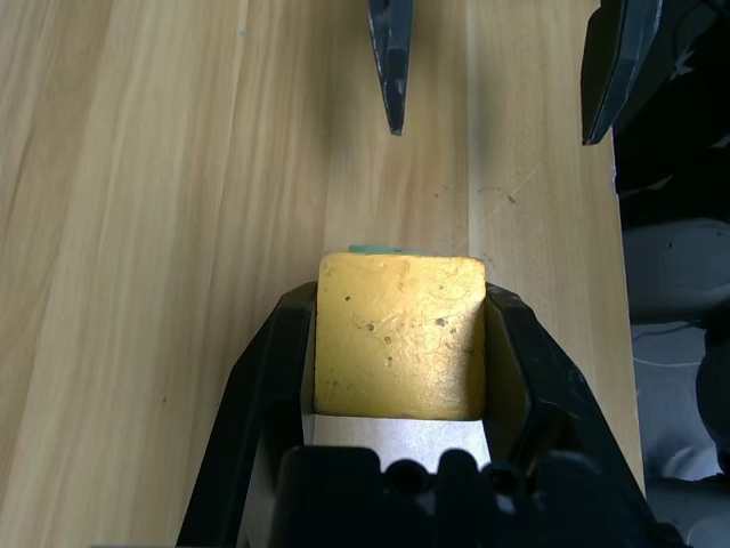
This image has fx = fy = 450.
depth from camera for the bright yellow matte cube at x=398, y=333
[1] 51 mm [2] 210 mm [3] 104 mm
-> 3
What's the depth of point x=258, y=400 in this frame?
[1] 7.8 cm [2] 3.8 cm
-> 1
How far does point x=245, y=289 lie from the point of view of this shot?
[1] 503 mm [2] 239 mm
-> 2
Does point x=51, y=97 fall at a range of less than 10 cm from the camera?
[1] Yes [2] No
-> 2
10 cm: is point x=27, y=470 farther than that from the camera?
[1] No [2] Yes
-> 2
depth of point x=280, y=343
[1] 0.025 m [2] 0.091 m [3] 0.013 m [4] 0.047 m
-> 2
